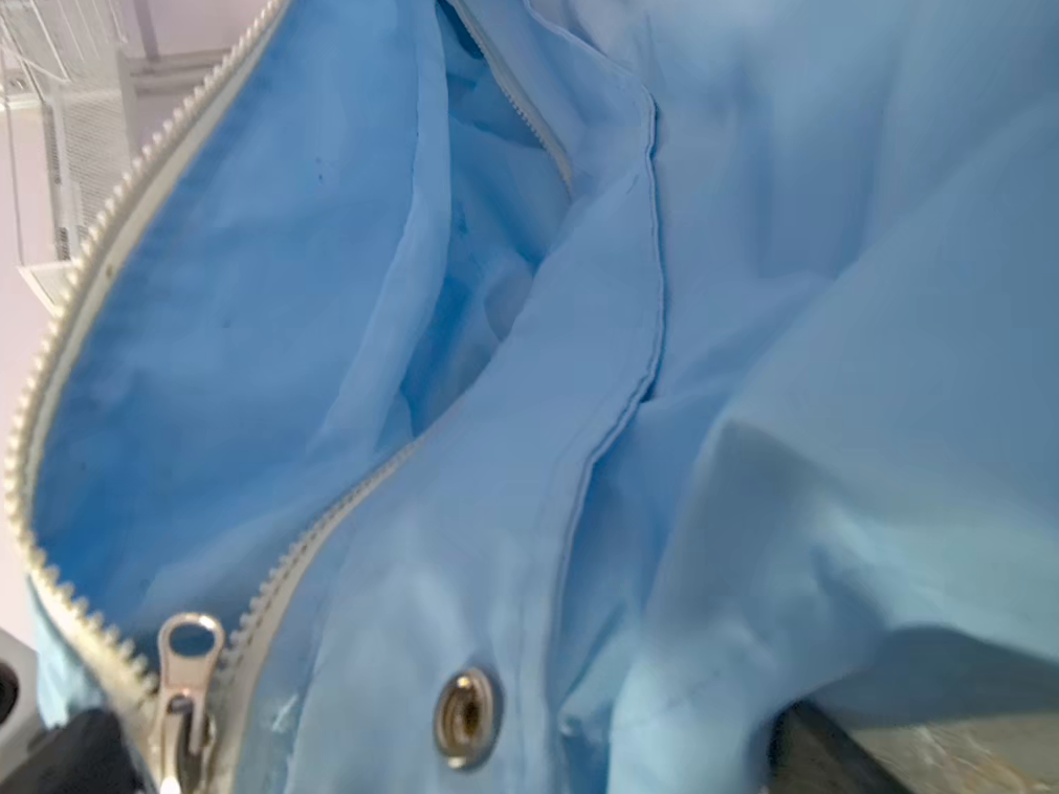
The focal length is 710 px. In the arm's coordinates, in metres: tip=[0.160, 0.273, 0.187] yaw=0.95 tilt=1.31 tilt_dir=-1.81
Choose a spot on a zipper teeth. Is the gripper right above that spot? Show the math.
Zipper teeth: pixel (122, 669)
Going straight down, the gripper lands at: (479, 721)
Offset right in the image ≈ -0.021 m
Offset up in the image ≈ -0.002 m
Image right, in the arm's axes = (cos(yaw), sin(yaw)) = (cos(0.95), sin(0.95)) = (0.582, 0.813)
Image up, in the arm's axes = (-sin(yaw), cos(yaw)) = (-0.813, 0.582)
Move = offset right × image right + offset up × image up = -0.021 × (0.582, 0.813) + (-0.002) × (-0.813, 0.582) = (-0.011, -0.018) m
Goal = tip + move = (0.160, 0.273) + (-0.011, -0.018) = (0.149, 0.255) m
Distance to move = √((-0.011)² + (-0.018)²) = 0.021 m
Lined up (within 0.02 m)? 0.021 ≥ 0.02, so no
